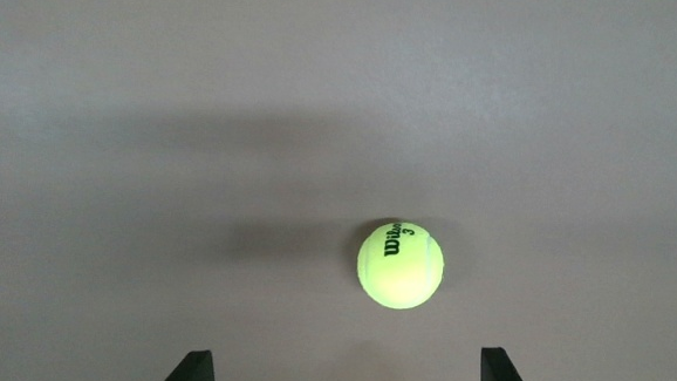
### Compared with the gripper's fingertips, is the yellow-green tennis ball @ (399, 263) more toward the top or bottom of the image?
Top.

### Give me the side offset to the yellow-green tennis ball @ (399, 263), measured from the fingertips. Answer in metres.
0.029 m right.

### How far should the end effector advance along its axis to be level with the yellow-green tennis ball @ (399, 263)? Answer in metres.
Roughly 0.169 m.

